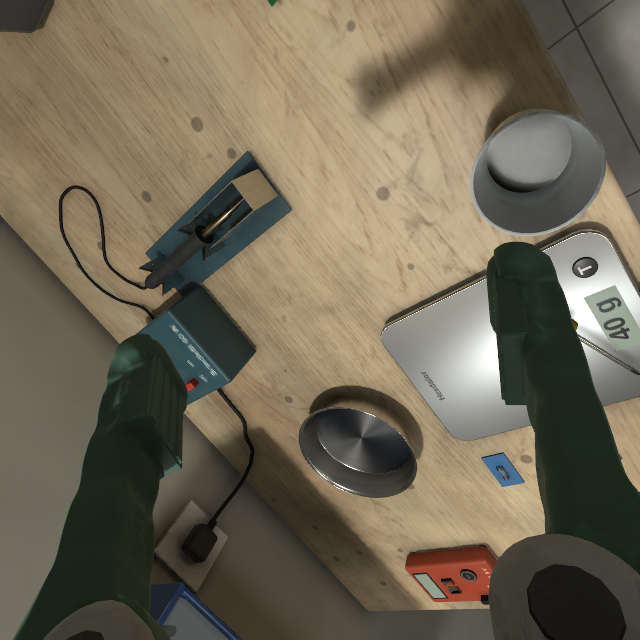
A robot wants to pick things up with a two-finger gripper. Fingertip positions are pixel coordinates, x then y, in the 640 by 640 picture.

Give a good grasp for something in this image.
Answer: [[465, 192], [609, 138]]

